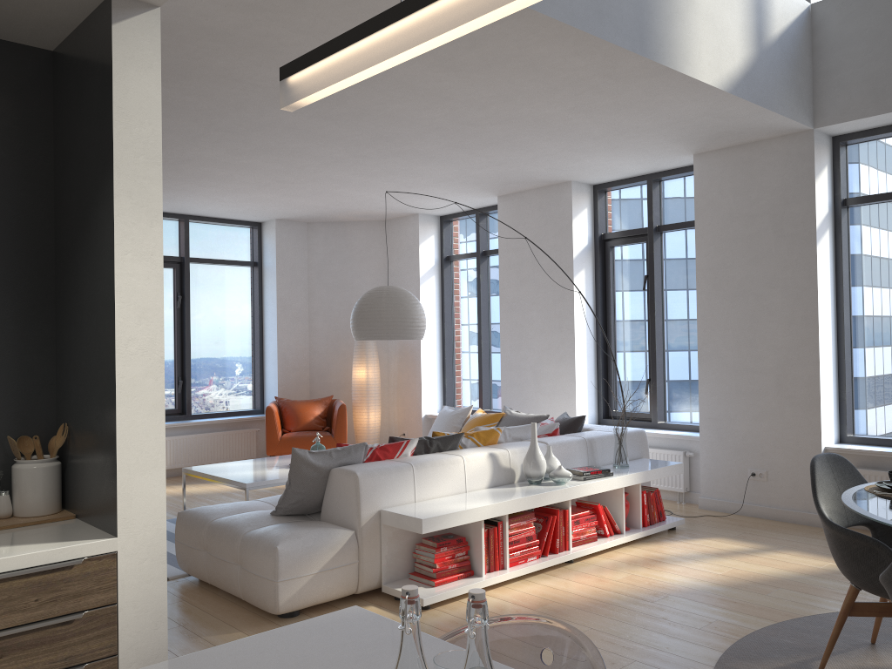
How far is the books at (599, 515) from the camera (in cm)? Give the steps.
Edge pixels: (581, 500), (608, 537)
Real size ≈ 31.4 cm
Apparent size = √((608 - 581)² + (537 - 500)²) = 46 px
Focal length ≈ 770 px
Distance from the camera = focal length × real size / apparent size = 770 × 31.4 / 46 = 525.6 cm
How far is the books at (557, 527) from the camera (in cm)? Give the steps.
Edge pixels: (554, 508), (559, 553)
Real size ≈ 29.3 cm
Apparent size = √((559 - 554)² + (553 - 508)²) = 45 px
Distance from the camera = focal length × real size / apparent size = 770 × 29.3 / 45 = 501.4 cm
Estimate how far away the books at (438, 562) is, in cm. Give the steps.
Edge pixels: (415, 560), (469, 559)
Real size ≈ 31.0 cm
Apparent size = √((469 - 415)² + (560 - 559)²) = 54 px
Distance from the camera = focal length × real size / apparent size = 770 × 31.0 / 54 = 442.0 cm
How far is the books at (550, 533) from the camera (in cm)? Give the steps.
Edge pixels: (541, 507), (547, 556)
Real size ≈ 31.7 cm
Apparent size = √((547 - 541)² + (556 - 507)²) = 49 px
Distance from the camera = focal length × real size / apparent size = 770 × 31.7 / 49 = 498.1 cm
